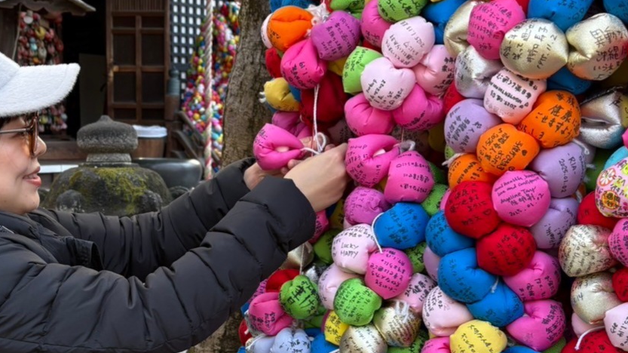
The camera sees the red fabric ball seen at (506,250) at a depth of 5 ft.
